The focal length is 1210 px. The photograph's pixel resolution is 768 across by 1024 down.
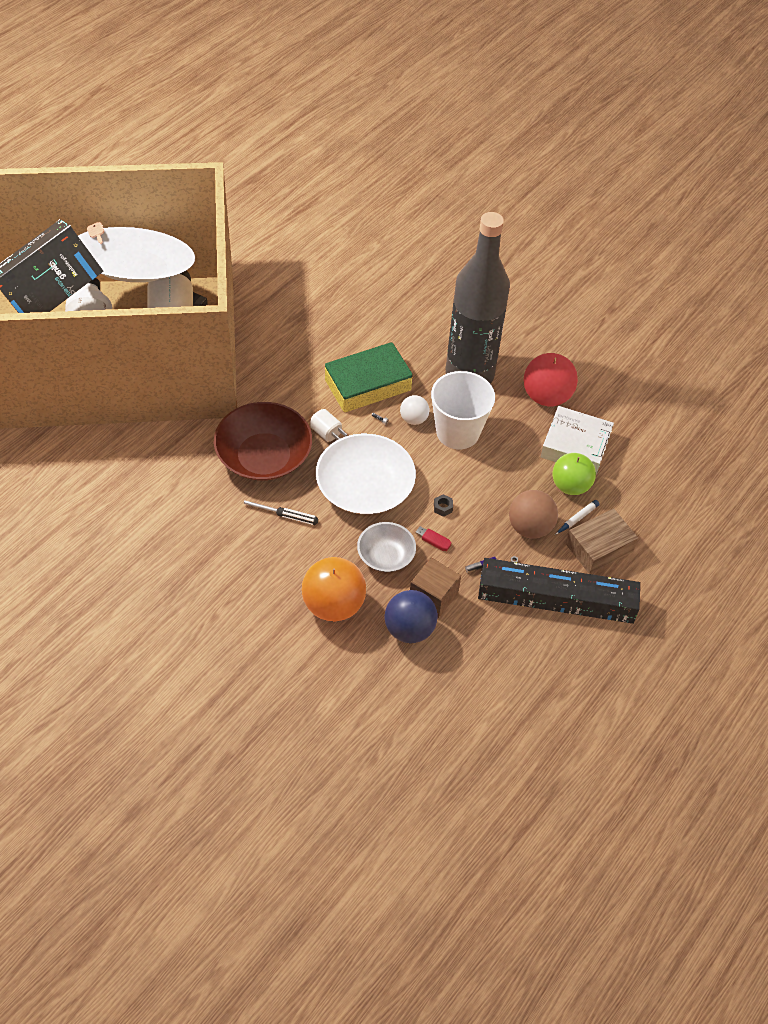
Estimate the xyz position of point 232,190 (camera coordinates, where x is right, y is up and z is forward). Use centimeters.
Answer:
(-25.8, 54.7, 206.1)

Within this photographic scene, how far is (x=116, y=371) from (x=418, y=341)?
0.475m

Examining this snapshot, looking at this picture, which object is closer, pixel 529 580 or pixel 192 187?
pixel 529 580

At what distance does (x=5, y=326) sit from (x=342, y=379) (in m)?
0.478

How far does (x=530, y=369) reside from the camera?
1776 millimetres

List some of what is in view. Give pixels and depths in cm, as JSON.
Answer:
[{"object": "sponge", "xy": [368, 377], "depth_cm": 178.4}, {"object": "plug", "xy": [434, 538], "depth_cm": 165.8}]

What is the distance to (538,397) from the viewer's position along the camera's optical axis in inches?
69.95

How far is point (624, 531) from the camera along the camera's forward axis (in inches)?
64.85

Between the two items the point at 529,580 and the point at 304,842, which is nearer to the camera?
the point at 304,842

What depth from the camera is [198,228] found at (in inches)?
72.86

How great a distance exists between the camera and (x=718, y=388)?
1847 mm

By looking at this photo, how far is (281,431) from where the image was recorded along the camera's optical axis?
175.6 cm

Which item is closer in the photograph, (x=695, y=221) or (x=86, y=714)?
(x=86, y=714)

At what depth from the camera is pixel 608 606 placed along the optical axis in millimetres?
1579

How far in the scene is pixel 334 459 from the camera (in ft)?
5.650

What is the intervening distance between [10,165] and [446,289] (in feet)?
2.583

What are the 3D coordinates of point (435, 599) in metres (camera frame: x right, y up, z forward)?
(0.067, -0.113, 1.566)

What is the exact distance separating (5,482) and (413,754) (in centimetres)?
69.2
